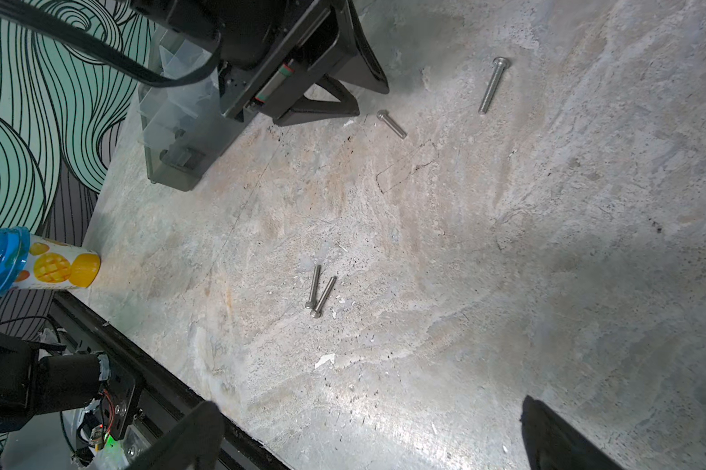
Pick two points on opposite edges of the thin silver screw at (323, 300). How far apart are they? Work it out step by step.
Actual size ≈ 3.6 cm
Endpoints: (314, 317), (336, 278)
Size in the image = √((336 − 314)² + (317 − 278)²) = 45 px
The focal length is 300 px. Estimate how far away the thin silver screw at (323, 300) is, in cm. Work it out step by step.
Depth = focal length × actual size / size in the image = 300 × 3.6 / 45 = 24.0 cm
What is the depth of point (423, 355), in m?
0.210
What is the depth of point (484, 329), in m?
0.194
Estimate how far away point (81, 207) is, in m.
0.618
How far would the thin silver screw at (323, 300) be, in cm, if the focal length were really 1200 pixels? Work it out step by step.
Depth = focal length × actual size / size in the image = 1200 × 3.6 / 45 = 96.0 cm
